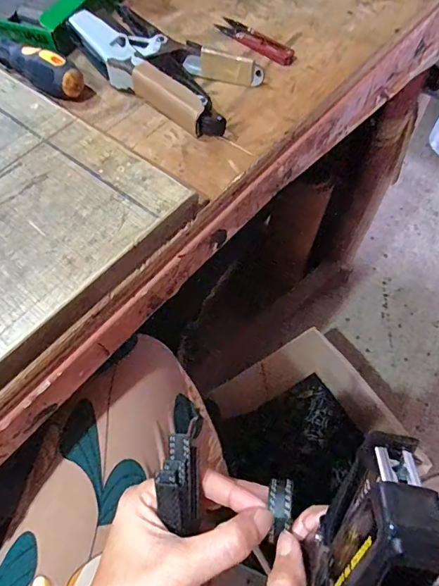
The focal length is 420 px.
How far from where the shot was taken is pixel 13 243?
282mm

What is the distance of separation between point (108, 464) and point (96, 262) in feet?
0.602

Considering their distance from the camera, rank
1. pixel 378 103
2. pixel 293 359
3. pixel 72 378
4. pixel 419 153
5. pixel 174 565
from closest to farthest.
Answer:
pixel 174 565
pixel 72 378
pixel 378 103
pixel 293 359
pixel 419 153

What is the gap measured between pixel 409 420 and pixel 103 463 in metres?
0.892

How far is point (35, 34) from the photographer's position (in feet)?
1.324

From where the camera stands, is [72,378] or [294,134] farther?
[294,134]

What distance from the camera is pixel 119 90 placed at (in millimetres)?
391

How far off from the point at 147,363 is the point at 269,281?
457 mm

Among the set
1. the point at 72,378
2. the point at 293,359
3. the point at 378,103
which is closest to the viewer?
the point at 72,378

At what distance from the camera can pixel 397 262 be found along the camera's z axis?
4.072 ft

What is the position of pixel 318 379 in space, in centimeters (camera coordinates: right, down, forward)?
(23.5, 20.5, 100.3)

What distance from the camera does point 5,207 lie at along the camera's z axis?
299 mm

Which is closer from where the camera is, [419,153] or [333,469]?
[333,469]

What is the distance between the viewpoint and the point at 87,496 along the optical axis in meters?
0.343

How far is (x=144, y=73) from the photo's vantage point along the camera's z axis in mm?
364

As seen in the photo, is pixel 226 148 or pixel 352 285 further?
pixel 352 285

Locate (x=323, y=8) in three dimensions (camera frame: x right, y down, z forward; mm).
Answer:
(114, -311, 462)

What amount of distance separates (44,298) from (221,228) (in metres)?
0.156

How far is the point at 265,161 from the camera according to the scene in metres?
0.358

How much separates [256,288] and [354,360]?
0.415 metres

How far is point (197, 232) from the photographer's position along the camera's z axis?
33.0 cm

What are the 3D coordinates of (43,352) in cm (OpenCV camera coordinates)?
(-11.1, 3.8, 26.7)

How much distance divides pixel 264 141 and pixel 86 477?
0.319 metres
